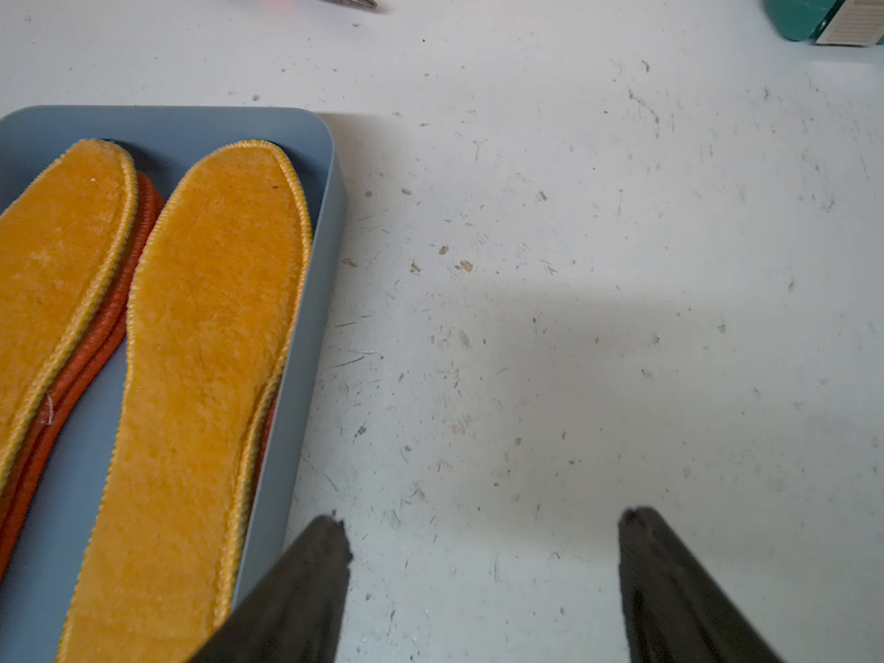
Along the gripper's pointing axis, does a displacement of 30 centimetres leave the fingertips short of the plane level with the orange-yellow insole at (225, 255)? Yes or no?
Answer: no
Are the fingertips left or right of the orange-yellow insole from this viewpoint?
Answer: right
